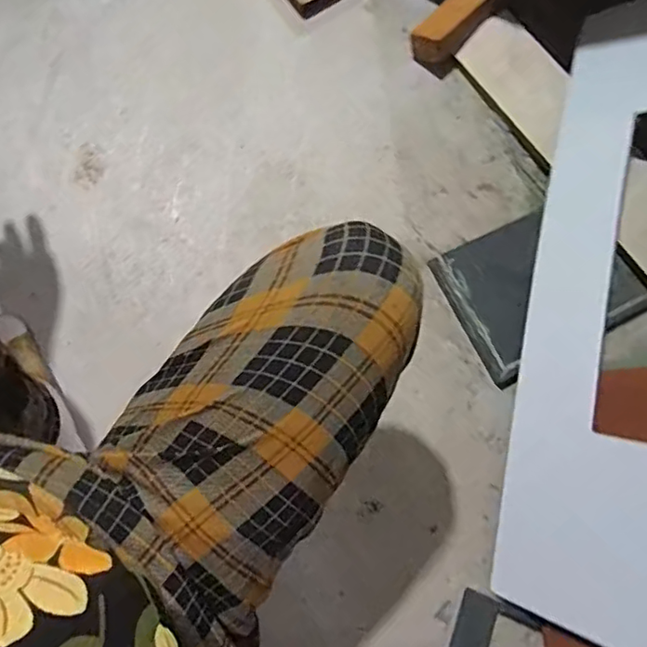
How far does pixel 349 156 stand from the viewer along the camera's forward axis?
2.586 ft

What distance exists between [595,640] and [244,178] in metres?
0.678

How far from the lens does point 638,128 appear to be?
0.718 meters

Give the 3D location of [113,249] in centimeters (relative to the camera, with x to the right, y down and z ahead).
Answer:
(-28.4, -10.0, 73.2)

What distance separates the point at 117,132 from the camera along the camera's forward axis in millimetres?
757

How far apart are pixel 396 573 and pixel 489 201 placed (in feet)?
1.652

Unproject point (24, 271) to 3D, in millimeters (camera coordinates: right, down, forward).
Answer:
(-391, -67, 701)

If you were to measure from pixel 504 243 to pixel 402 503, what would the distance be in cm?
36.1

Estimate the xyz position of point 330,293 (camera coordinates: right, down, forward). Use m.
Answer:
(0.004, -0.021, 0.378)

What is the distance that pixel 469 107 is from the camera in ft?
2.704

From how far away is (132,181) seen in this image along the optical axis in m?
0.748

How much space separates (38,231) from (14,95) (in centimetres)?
20.9

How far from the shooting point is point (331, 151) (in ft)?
2.582

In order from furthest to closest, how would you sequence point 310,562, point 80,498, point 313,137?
point 313,137 → point 310,562 → point 80,498

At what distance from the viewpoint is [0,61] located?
0.734m

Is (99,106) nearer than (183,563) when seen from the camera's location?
No

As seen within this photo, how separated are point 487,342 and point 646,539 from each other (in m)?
0.272

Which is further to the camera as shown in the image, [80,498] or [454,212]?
[454,212]

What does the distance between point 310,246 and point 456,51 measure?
584 millimetres

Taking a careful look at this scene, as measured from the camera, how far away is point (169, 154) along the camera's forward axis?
0.763 meters

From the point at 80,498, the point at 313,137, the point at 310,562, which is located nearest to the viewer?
the point at 80,498

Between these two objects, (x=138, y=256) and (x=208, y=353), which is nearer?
(x=208, y=353)

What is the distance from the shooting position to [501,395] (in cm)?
76.1
